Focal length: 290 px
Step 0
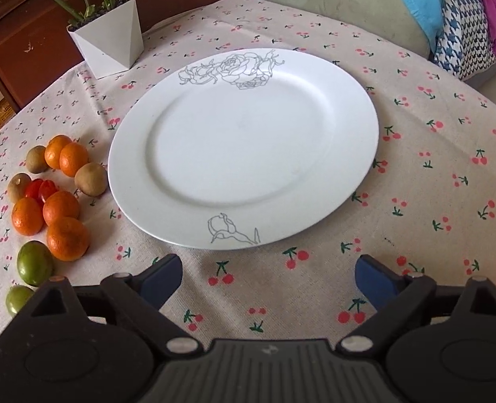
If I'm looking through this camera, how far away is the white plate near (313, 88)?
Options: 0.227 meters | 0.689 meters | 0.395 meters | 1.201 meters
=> 0.227 meters
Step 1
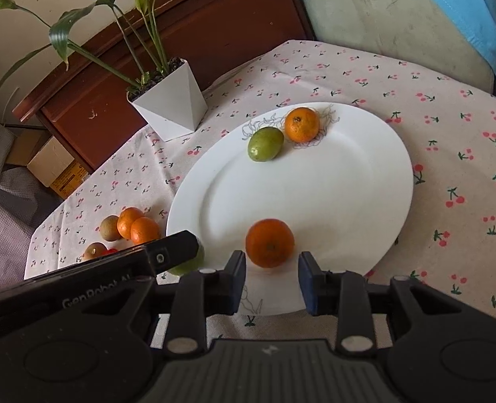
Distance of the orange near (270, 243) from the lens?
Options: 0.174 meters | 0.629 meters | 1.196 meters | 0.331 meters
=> 0.174 meters
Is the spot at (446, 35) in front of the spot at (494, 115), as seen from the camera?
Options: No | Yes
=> No
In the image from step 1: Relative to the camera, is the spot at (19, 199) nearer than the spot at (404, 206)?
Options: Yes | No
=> No
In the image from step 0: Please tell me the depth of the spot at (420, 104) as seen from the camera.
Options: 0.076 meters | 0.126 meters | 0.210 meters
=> 0.210 meters
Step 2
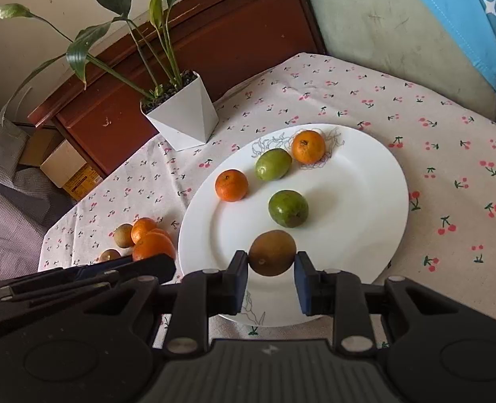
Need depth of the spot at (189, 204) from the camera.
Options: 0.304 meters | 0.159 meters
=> 0.304 meters
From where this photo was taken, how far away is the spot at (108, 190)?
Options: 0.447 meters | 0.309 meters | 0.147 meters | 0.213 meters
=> 0.447 meters
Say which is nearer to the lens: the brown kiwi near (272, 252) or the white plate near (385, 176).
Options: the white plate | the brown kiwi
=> the brown kiwi
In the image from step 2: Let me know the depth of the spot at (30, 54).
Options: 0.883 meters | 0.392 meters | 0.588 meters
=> 0.588 meters
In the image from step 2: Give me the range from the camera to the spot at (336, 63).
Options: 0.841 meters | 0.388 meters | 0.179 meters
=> 0.388 meters
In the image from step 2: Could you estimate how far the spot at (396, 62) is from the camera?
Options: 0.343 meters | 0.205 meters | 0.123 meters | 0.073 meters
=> 0.343 meters
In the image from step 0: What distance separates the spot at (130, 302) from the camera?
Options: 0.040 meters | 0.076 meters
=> 0.076 meters
